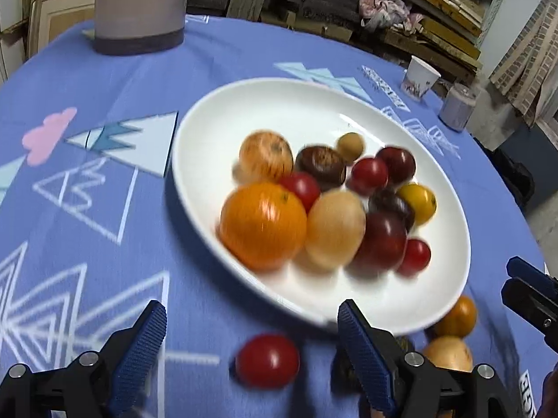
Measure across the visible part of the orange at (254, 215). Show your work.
Physical size ≈ 4.5 cm
Edges: (232, 193), (294, 255)
Apparent size = sqrt((294 - 232)^2 + (255 - 193)^2) = 88 px
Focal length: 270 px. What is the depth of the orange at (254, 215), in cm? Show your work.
Depth = focal length * physical size / apparent size = 270 * 4.5 / 88 = 13.8 cm
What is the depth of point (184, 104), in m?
0.255
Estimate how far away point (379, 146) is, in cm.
26.8
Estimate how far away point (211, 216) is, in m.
0.161
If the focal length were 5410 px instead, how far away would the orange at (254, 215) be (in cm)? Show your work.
Depth = focal length * physical size / apparent size = 5410 * 4.5 / 88 = 276.6 cm
